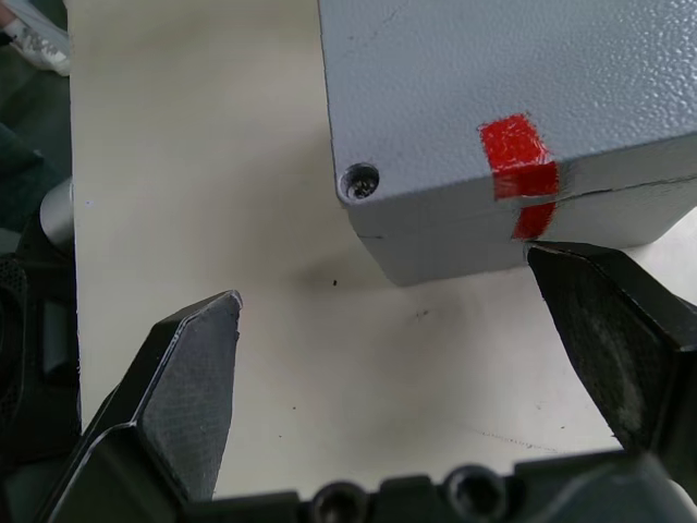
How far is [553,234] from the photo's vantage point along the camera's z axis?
3.88 inches

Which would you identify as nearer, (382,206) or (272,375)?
(382,206)

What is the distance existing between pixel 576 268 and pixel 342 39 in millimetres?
68

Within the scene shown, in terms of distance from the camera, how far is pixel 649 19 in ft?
0.25

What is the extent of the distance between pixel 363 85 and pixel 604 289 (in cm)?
5.9

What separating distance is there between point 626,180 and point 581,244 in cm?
1.9

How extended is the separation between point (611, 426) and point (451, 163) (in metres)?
0.06

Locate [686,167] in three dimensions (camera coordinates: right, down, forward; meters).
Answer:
(0.061, -0.016, 0.076)

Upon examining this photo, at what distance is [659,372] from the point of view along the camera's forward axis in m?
0.06

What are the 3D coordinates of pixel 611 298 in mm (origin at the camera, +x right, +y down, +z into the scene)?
(44, 7, 71)

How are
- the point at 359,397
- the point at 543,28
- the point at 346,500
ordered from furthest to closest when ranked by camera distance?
the point at 359,397
the point at 543,28
the point at 346,500

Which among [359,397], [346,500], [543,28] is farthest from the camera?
[359,397]

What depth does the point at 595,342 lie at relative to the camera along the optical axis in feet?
0.26

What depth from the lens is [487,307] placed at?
0.12 meters

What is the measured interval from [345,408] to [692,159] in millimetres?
93

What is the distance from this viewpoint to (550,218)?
0.297 feet

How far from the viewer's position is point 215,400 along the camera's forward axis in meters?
0.08

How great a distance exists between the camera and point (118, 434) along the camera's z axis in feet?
0.19

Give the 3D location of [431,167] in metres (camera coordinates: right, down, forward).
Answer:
(0.015, -0.016, 0.077)

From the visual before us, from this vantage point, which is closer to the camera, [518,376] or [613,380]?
[613,380]

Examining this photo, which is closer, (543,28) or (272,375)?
(543,28)

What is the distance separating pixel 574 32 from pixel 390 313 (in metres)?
0.08

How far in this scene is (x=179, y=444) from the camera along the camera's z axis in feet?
0.22
